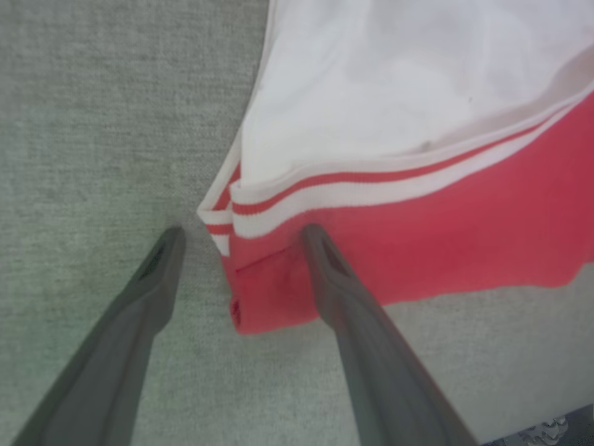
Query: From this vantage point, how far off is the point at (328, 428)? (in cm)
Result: 13.7
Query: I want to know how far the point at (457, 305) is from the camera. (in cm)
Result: 14.5
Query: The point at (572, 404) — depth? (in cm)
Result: 20.8
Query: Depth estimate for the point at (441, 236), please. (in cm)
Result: 12.8
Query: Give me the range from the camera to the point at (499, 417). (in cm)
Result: 17.9
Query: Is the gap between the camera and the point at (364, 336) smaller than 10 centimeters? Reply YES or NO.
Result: YES
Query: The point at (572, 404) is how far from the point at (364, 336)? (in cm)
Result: 23.3
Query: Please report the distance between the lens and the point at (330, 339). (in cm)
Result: 12.5
